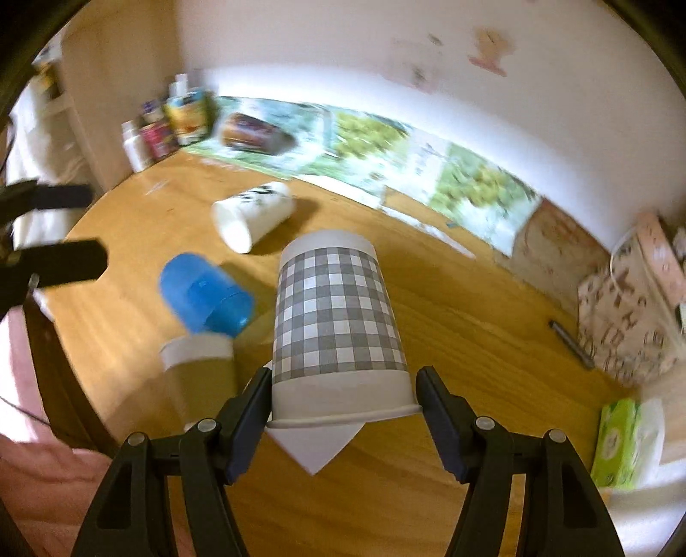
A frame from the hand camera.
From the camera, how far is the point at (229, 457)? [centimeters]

6.4 cm.

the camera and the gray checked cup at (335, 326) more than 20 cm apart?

No.

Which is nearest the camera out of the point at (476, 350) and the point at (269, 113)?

The point at (476, 350).

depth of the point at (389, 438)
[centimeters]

22.4 cm.

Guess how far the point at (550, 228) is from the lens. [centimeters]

31.1 cm.

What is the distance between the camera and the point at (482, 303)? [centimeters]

30.5 cm.

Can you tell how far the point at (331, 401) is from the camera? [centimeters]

8.4 cm.

